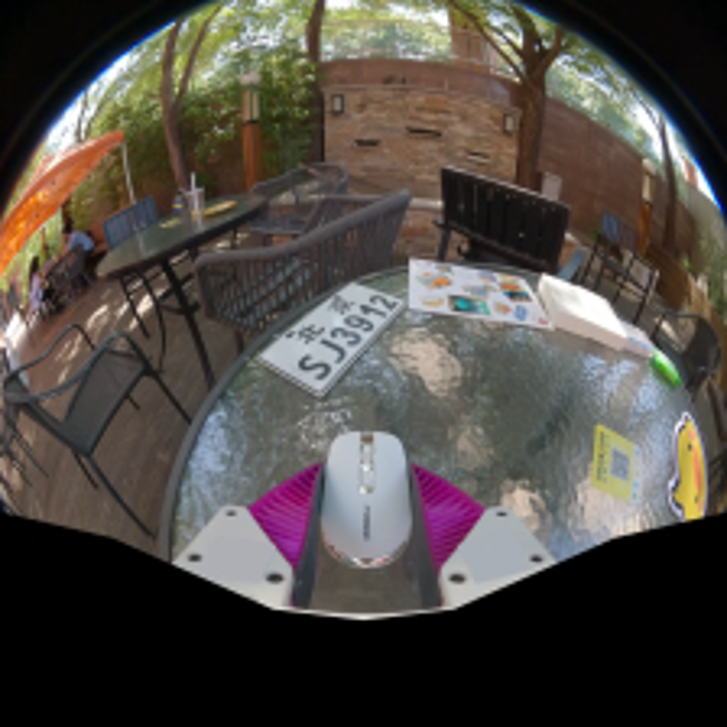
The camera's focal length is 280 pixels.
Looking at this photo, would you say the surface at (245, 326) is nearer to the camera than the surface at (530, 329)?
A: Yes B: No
B: No
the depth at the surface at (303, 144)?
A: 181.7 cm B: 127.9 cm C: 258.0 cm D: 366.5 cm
C: 258.0 cm
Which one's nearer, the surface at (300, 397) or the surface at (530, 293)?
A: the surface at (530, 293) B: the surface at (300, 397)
B: the surface at (300, 397)
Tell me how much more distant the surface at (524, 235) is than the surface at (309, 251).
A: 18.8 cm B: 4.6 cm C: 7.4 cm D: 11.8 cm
A: 18.8 cm
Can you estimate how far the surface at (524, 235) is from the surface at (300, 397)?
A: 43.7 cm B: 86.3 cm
B: 86.3 cm
